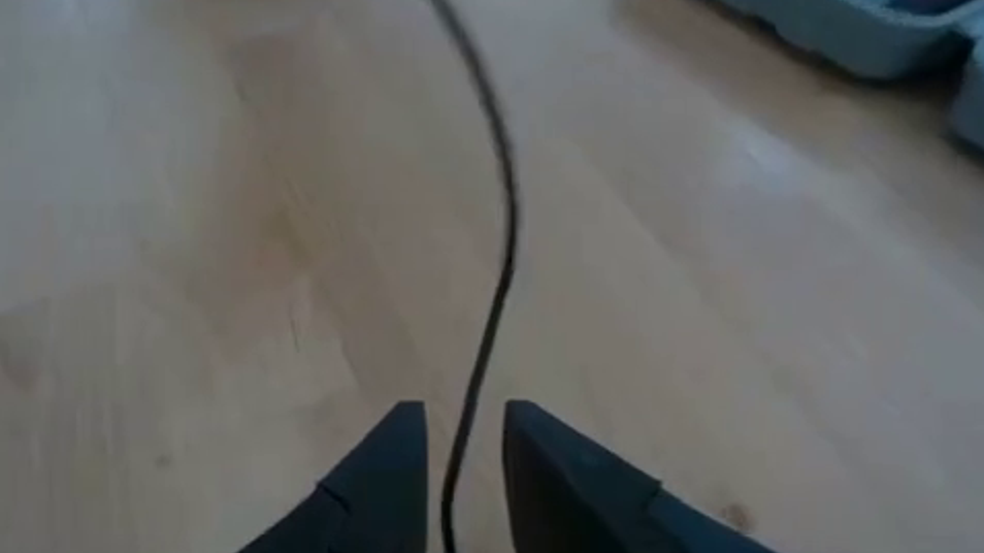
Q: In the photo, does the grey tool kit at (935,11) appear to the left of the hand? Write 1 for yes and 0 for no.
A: 0
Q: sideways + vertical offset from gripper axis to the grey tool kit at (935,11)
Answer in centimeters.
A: You'd move 14.7 centimeters to the right and 7.1 centimeters up.
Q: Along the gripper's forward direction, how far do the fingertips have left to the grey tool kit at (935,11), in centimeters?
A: About 11.9 centimeters, forward only.
